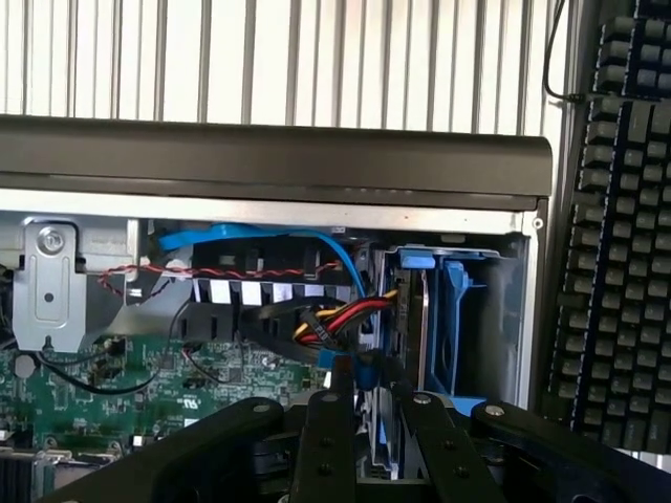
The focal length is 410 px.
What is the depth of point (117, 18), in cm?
36.8
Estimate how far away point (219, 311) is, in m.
0.274
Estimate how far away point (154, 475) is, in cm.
7.2
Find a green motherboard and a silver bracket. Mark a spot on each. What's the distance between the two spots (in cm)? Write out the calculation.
Green motherboard: at (66, 418), depth ≈ 36.0 cm
Silver bracket: at (49, 290), depth ≈ 27.1 cm
Gap in the image plane ≈ 13.0 cm
Depth gap = 36.0 - 27.1 = 8.9 cm
Straight-line distance = √(gap in the image plane² + depth gap²) = √(13.0² + 8.9²) = 15.8 cm
